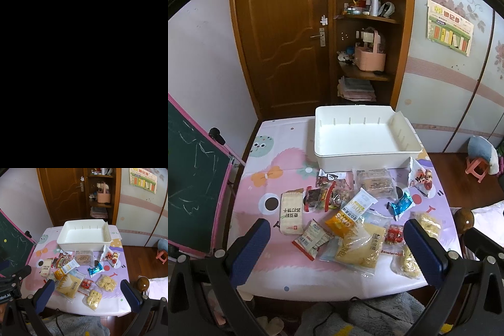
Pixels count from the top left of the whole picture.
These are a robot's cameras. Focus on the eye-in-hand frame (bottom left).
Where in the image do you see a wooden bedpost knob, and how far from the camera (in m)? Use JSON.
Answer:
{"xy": [143, 284], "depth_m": 0.392}

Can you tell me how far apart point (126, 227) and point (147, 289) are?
0.91m

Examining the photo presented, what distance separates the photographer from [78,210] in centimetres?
148.8

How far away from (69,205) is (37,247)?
1.25 metres

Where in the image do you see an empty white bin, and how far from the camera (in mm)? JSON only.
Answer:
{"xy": [82, 245], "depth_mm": 438}

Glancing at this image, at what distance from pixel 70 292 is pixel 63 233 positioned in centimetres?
38.3

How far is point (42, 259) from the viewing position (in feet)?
1.61

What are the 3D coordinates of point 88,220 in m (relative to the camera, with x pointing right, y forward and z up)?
(0.030, 0.561, 0.239)

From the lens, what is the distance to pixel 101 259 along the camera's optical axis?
401 mm

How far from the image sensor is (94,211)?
120.3cm

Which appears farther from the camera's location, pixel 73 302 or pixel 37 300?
pixel 73 302

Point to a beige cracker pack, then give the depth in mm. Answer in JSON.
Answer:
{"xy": [45, 266], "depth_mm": 435}

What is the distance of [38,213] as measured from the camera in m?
1.16

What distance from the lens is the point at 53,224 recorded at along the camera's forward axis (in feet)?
5.80

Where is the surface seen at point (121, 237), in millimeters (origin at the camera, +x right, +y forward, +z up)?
(607, 1171, 251)

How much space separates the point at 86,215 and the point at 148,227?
48.91 inches

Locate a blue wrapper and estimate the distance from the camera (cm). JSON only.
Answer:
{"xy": [95, 269], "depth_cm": 38.1}

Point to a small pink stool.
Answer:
(162, 256)

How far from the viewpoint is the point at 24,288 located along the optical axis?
368 mm

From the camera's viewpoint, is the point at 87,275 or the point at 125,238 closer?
the point at 87,275

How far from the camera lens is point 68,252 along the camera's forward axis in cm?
48.2

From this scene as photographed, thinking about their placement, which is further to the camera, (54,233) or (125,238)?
(125,238)

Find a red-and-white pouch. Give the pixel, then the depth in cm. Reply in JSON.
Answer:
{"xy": [109, 256], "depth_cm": 38.4}
